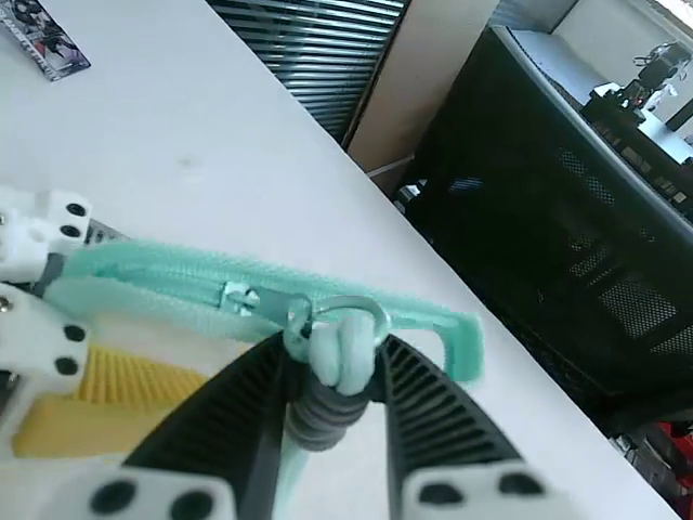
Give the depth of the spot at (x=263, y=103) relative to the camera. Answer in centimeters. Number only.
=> 54.4
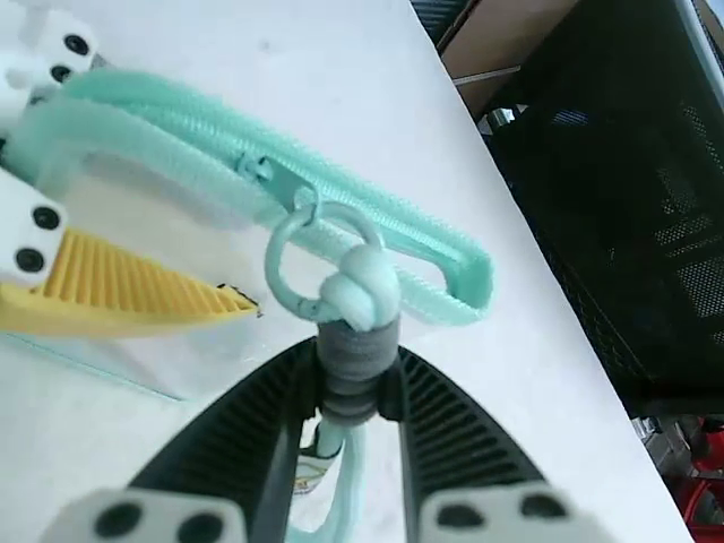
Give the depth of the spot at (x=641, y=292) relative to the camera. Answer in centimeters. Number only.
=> 55.8
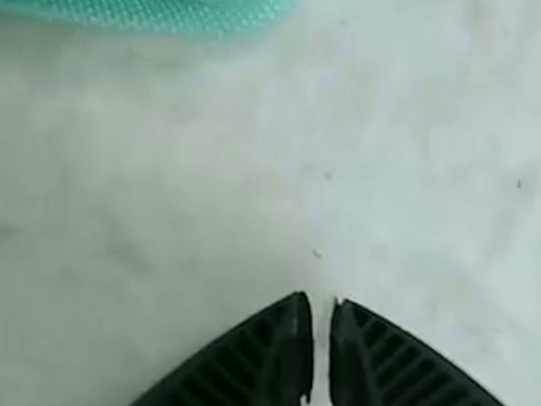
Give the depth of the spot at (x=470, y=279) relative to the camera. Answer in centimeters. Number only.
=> 13.8
